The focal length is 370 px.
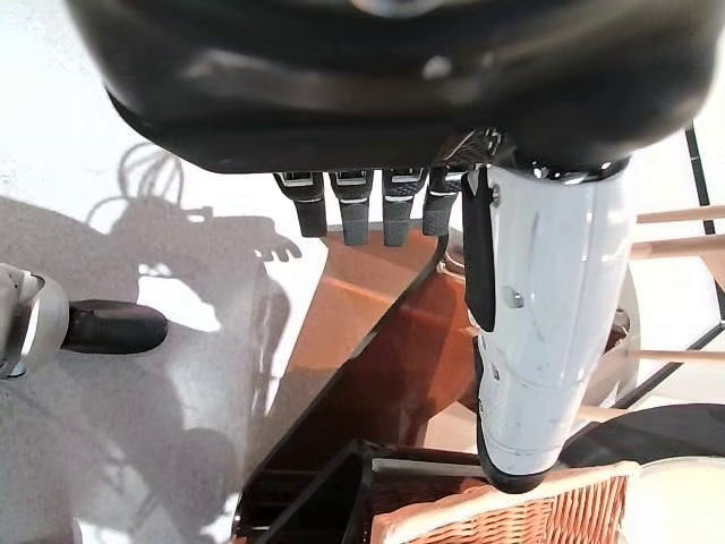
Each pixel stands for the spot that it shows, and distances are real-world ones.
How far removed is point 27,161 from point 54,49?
12.5 cm

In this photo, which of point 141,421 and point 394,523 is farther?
point 141,421

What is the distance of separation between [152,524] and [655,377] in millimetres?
1177

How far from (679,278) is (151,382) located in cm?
137.1

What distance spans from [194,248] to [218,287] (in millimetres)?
55

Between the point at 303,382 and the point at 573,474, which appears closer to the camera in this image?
the point at 573,474

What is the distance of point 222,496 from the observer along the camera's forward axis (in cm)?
45.1

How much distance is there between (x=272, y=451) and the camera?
453 millimetres

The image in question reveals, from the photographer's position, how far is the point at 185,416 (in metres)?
0.438

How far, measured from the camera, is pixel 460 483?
257 millimetres

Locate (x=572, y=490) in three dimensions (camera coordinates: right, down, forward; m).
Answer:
(0.141, 0.157, 0.258)

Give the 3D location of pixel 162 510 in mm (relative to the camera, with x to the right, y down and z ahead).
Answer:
(-244, 283, 426)

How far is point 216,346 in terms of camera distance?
45.5 centimetres

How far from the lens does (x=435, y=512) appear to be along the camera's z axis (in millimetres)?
206

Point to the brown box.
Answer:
(374,330)

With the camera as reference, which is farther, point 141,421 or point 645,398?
point 645,398

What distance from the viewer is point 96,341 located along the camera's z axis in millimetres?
359

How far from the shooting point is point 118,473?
40.7cm
